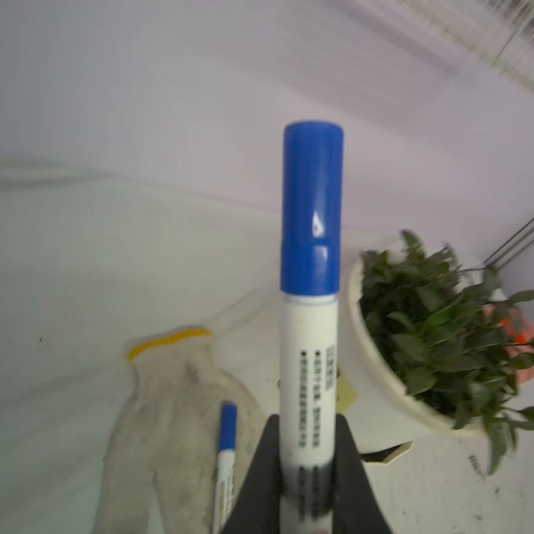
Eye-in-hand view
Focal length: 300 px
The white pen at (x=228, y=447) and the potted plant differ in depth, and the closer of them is the potted plant.
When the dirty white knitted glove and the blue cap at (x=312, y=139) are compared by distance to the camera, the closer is the blue cap.
